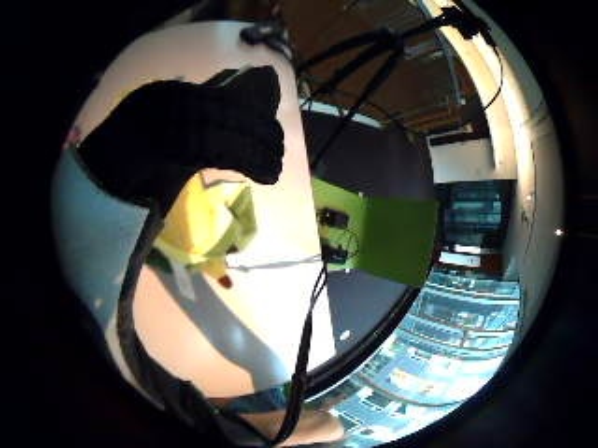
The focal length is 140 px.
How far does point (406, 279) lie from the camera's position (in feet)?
1.640

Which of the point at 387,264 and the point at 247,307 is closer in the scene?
the point at 247,307

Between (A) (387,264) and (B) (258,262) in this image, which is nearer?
(B) (258,262)

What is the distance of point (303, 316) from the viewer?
21.4cm

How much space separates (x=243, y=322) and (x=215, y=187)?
185mm

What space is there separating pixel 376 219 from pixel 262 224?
2.156ft

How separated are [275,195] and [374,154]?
1794 millimetres

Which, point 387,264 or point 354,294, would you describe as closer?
point 387,264

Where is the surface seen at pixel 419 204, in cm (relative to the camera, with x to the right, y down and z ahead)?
(52.1, -5.0, 52.0)

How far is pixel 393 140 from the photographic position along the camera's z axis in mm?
1835

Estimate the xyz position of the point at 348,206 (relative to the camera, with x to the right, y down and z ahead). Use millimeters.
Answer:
(211, -43, 647)

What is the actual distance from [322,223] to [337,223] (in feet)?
0.202

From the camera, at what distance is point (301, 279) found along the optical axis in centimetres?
20.7

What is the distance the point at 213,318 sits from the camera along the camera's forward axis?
141mm

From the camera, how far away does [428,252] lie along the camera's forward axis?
0.459 meters

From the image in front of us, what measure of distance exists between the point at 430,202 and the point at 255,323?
734 millimetres

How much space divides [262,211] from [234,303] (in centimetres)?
12.7

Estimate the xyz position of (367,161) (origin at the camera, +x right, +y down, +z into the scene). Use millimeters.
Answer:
(720, -614, 1458)

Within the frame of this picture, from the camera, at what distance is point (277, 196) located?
0.583ft

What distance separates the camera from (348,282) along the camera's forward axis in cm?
140.1

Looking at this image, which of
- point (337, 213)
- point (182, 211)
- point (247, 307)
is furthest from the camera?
point (337, 213)

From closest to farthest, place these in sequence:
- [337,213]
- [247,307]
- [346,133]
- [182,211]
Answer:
[182,211] → [247,307] → [337,213] → [346,133]

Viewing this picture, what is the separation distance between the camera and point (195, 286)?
131 millimetres
